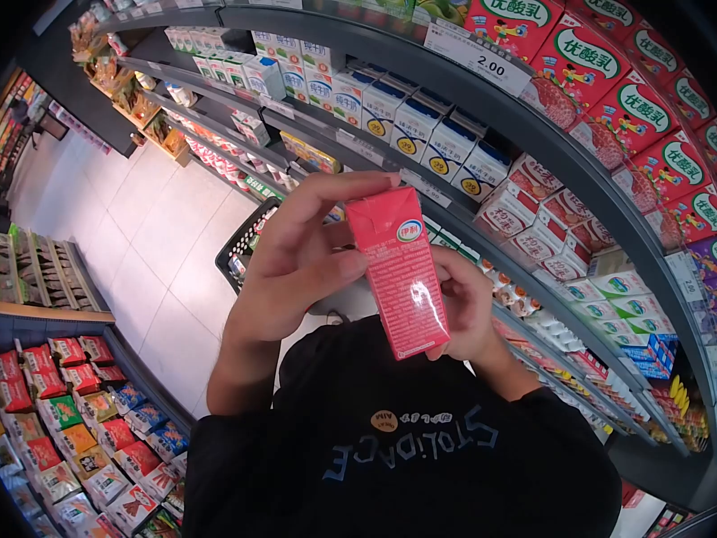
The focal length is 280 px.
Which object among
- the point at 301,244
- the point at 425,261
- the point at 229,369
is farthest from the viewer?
the point at 229,369

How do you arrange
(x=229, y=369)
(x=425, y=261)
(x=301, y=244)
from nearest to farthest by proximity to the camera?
(x=425, y=261)
(x=301, y=244)
(x=229, y=369)

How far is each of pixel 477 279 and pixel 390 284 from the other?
9.9 centimetres

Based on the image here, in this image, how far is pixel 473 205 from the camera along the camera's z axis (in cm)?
45.1

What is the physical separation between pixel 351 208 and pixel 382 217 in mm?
18

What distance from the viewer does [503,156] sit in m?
0.358

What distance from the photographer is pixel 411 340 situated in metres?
0.170

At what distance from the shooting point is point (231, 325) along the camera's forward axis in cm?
19.8

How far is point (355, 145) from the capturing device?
453 mm

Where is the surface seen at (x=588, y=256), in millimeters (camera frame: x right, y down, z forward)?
(375, -25, 333)

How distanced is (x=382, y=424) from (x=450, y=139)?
385 mm

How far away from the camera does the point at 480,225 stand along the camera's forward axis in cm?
43.6

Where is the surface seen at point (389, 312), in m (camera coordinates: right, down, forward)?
(0.019, 0.026, 0.163)

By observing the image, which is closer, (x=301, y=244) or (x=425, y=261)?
(x=425, y=261)

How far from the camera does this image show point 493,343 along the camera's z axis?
0.809 ft

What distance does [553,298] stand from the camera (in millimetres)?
446

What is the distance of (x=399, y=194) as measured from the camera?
144mm

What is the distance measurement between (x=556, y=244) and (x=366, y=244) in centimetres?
34.7

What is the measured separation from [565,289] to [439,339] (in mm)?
377

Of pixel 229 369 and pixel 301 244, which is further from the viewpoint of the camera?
pixel 229 369

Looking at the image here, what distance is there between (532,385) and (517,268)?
0.229m

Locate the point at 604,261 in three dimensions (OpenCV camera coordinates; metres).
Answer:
(0.374, -0.015, 0.293)
